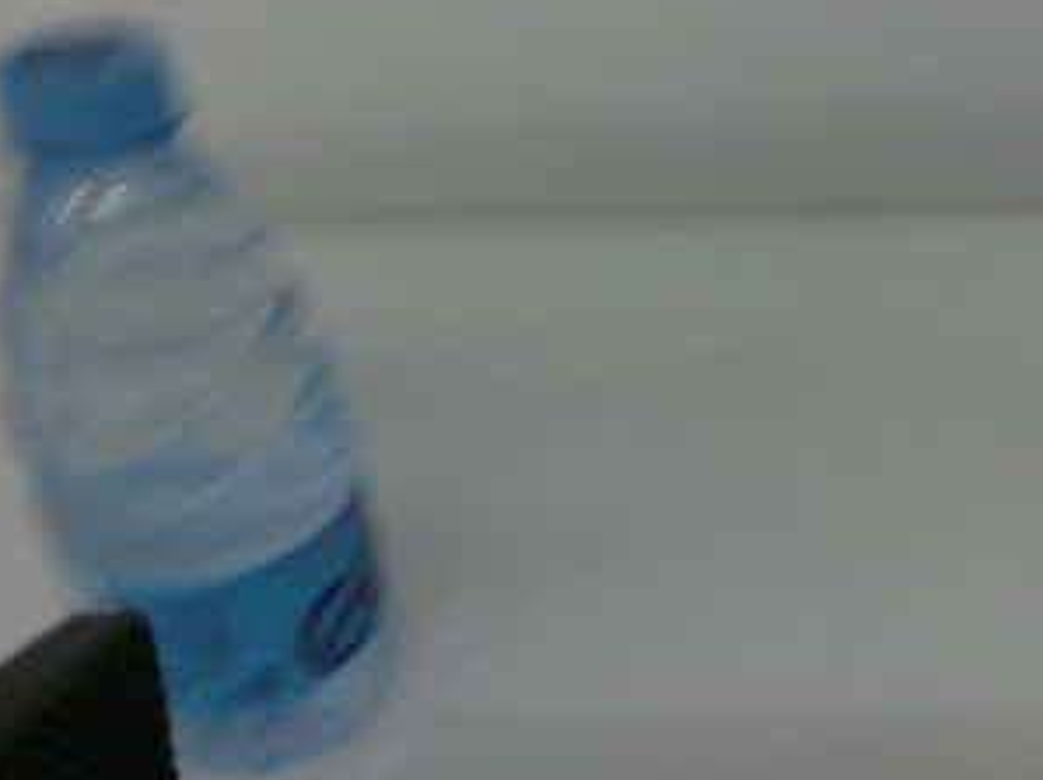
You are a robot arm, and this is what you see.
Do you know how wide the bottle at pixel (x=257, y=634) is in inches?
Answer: 2.4 inches.
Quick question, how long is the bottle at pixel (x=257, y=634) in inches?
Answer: 6.3 inches.
